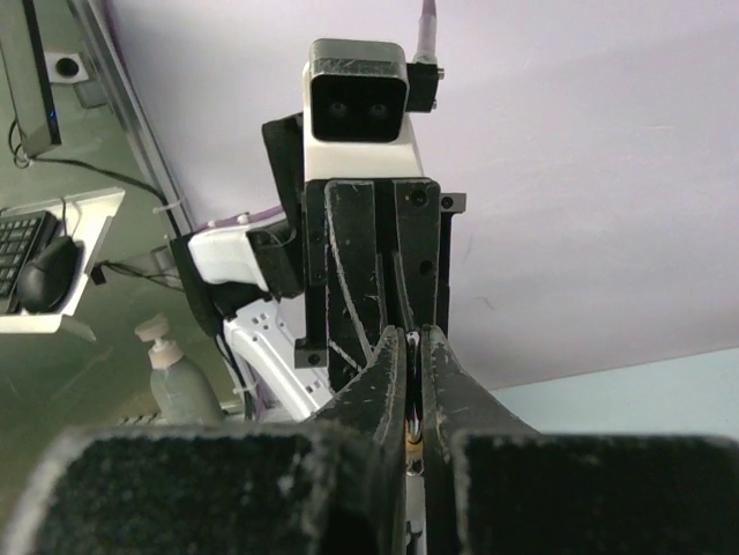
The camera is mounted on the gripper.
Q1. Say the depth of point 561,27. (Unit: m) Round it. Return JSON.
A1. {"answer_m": 0.61}

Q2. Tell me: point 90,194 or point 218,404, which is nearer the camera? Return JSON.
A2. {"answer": "point 90,194"}

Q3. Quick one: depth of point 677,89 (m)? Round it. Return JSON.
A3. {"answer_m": 0.62}

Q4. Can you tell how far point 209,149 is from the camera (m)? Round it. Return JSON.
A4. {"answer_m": 0.72}

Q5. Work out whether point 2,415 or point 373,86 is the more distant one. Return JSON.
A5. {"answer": "point 2,415"}

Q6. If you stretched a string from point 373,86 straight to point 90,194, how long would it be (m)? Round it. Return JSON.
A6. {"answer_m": 0.62}

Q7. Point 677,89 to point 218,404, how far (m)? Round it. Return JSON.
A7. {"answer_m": 0.83}

